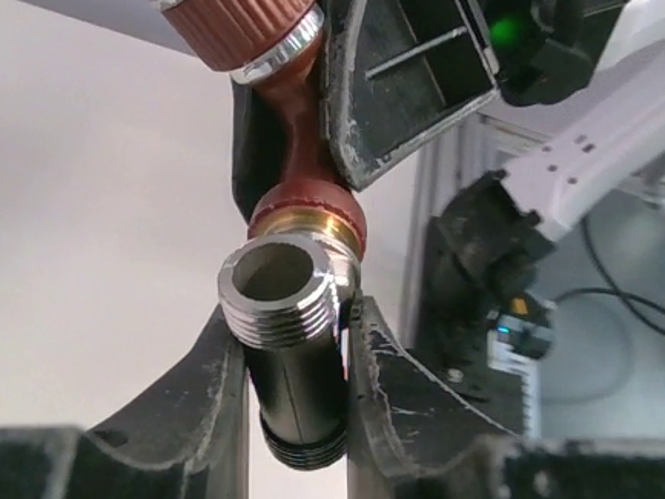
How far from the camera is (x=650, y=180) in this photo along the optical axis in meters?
0.85

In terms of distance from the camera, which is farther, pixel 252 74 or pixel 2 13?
pixel 2 13

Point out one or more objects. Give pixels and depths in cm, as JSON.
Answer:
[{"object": "small fitting", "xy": [281, 326], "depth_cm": 11.0}]

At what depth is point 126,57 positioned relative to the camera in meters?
0.72

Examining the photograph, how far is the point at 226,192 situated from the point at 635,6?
16.08 inches

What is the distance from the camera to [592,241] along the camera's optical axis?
746mm

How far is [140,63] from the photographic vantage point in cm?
72.1

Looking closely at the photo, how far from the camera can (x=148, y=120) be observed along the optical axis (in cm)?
67.2

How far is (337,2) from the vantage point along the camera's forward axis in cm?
17.1

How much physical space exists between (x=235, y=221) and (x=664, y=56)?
1.248 ft

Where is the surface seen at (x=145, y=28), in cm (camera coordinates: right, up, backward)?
(-23.9, 28.2, -82.3)

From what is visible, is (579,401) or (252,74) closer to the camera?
(252,74)

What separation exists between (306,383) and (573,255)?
0.69 m

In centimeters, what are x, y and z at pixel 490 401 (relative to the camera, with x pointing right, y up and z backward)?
(13.6, -13.1, -57.7)

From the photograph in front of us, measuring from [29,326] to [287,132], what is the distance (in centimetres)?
41.1

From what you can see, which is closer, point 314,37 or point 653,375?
point 314,37

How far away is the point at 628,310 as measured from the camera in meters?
0.70

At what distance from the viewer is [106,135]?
64.2 cm
